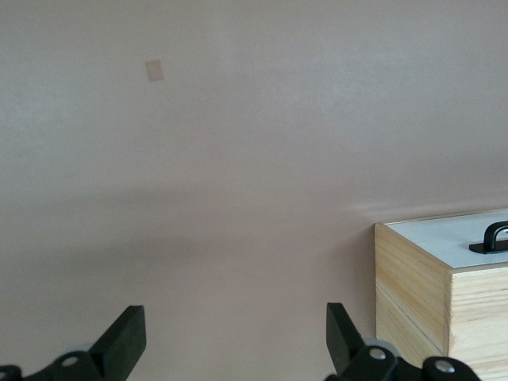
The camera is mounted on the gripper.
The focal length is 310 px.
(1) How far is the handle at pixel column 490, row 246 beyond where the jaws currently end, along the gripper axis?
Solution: approx. 0.232 m
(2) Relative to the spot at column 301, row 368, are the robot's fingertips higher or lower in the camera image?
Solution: higher
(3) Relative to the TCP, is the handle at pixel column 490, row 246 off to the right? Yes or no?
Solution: yes
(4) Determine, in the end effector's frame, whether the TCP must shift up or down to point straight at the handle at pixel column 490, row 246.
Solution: down
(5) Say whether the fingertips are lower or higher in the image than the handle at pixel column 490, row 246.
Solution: lower
